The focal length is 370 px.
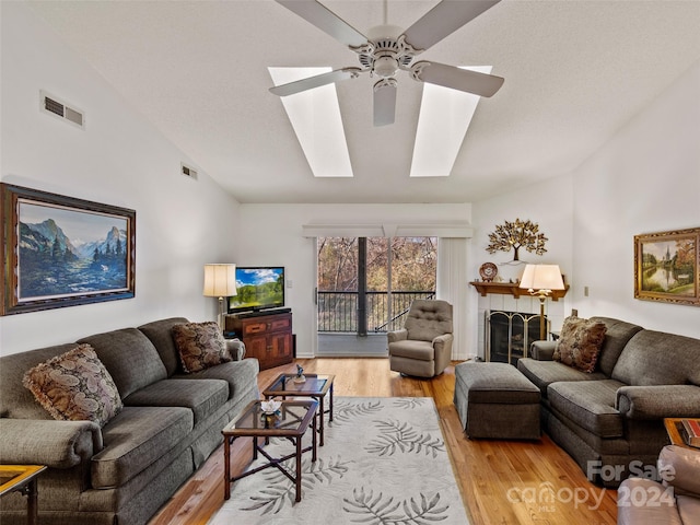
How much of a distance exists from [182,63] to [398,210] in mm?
3732

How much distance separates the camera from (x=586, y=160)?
4.39 m

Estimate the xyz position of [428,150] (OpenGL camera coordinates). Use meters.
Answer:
(0.99, 1.42, -4.71)

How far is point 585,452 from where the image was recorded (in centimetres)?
262

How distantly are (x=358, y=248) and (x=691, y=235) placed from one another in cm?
471

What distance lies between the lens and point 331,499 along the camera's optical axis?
2359 mm

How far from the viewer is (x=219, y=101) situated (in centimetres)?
335

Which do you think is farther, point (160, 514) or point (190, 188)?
point (190, 188)

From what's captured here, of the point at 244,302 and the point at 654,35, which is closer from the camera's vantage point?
the point at 654,35

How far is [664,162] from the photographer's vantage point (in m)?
3.18

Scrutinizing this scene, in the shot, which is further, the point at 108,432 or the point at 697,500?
the point at 108,432

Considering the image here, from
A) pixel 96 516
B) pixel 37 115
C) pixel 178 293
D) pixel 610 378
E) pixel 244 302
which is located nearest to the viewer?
pixel 96 516

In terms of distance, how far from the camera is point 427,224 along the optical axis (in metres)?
5.77

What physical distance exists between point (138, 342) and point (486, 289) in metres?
4.43

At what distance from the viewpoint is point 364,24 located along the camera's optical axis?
2551 mm

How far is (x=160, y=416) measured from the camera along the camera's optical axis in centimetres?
241

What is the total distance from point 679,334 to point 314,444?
3.06 meters

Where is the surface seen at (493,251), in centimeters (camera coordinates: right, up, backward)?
(212, 17, -550)

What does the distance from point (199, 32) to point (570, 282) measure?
4.80 metres

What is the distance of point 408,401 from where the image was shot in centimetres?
402

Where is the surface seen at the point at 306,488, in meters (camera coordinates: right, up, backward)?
(-0.29, -1.49, -2.47)

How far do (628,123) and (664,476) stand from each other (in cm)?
331

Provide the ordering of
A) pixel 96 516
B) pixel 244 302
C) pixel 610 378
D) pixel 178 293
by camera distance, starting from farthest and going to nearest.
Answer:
pixel 244 302, pixel 178 293, pixel 610 378, pixel 96 516
